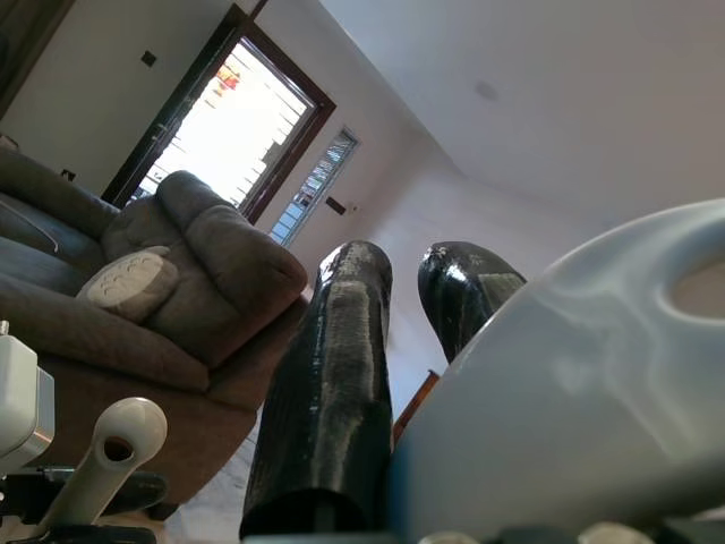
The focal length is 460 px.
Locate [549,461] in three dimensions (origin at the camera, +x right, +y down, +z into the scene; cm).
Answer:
(2.7, 2.9, 6.7)

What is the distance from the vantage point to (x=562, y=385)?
2.80 inches

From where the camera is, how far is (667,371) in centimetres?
6.5

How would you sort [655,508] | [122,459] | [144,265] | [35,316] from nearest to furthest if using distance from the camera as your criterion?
[655,508] < [122,459] < [35,316] < [144,265]

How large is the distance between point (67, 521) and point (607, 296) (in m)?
0.226

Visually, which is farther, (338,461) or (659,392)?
(338,461)

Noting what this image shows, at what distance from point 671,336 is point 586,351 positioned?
1.2 cm

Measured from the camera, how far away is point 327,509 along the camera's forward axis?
8.3 centimetres

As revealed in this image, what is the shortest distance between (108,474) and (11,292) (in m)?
0.937

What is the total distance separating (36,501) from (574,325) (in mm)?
221

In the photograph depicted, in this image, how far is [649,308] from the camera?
7.1cm

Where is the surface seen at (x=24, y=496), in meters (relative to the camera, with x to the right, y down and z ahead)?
(-0.136, 0.093, 0.185)

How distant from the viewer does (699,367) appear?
0.206 feet

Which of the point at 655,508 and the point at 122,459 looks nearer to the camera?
the point at 655,508

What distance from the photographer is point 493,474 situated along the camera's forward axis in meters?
0.072

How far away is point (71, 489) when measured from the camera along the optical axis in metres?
0.194

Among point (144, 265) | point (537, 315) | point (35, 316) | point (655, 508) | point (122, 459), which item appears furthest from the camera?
point (144, 265)

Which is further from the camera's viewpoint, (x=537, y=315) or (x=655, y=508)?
(x=537, y=315)

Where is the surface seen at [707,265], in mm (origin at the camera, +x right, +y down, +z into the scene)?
(62, 0, 82)

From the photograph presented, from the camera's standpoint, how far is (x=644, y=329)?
70 mm

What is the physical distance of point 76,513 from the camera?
0.194 meters

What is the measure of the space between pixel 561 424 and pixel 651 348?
0.057 feet
